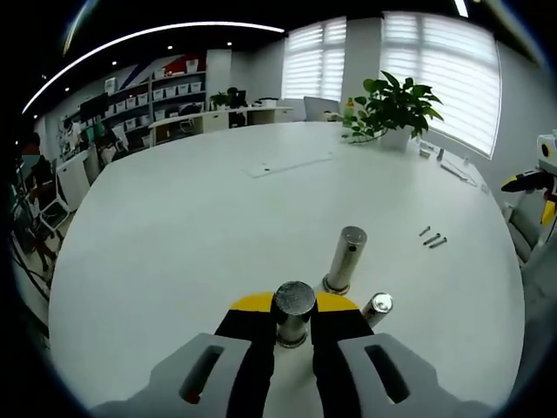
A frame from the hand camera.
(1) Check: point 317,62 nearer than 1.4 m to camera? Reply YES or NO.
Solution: NO.
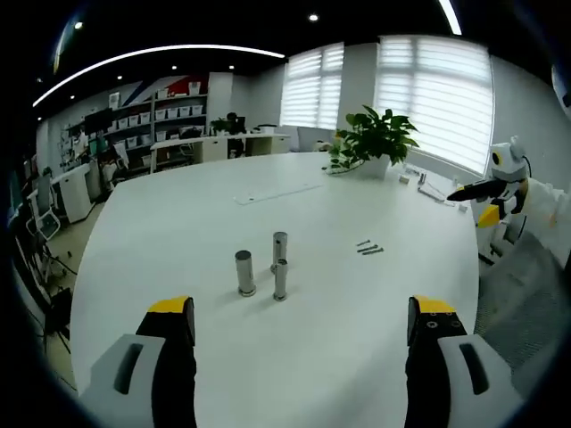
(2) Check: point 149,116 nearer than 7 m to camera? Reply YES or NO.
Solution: YES.
